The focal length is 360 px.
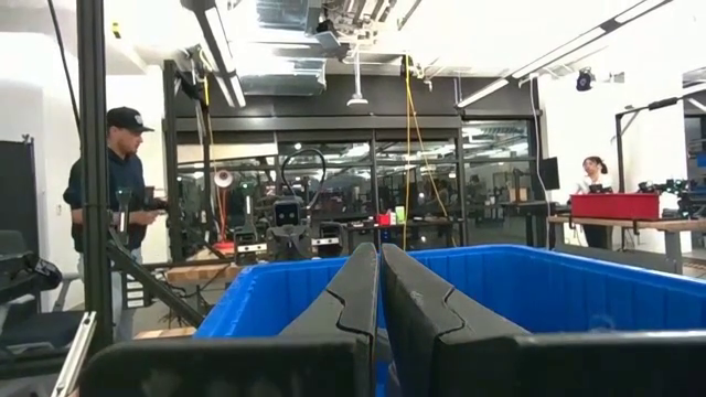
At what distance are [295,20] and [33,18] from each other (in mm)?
2433

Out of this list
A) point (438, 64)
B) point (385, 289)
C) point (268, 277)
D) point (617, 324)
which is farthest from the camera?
point (438, 64)

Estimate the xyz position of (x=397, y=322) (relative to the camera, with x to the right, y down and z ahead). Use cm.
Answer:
(1.1, 3.0, 8.7)

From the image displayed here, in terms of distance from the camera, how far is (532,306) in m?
0.524

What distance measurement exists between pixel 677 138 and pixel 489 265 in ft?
13.968

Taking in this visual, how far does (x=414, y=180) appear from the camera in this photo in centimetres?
527.6

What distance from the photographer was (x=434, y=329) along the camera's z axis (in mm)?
63

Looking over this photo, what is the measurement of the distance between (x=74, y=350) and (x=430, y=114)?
5.310 m

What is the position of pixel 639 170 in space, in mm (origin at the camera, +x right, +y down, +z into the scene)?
(3057, -276, 3765)

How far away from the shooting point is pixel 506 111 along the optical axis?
17.904 ft

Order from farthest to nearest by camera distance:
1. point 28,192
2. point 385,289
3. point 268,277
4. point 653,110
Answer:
1. point 653,110
2. point 28,192
3. point 268,277
4. point 385,289

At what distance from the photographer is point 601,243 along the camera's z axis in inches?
131.35

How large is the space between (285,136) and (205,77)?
4.279 ft

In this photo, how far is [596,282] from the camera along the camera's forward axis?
0.415 metres

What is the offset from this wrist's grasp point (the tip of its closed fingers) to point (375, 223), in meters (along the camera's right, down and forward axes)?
(0.291, 0.306, 4.264)

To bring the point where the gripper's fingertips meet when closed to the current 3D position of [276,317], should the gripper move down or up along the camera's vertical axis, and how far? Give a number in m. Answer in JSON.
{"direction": "down", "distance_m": 0.156}

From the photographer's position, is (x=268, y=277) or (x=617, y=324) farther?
(x=268, y=277)

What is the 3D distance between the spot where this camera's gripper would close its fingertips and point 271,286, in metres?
0.443

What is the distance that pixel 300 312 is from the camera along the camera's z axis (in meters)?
0.533

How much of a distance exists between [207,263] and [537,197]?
12.149 feet

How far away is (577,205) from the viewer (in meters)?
3.288

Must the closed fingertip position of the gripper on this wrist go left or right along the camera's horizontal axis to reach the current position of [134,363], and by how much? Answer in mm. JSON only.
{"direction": "left", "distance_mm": 32}

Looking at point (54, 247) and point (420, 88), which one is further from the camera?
point (420, 88)

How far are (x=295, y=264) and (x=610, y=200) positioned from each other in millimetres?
3363

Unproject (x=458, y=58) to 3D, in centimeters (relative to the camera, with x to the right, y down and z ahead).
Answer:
(142.1, -181.6, 472.8)

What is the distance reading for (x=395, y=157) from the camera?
530.9 centimetres

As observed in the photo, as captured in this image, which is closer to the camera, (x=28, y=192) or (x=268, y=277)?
(x=268, y=277)
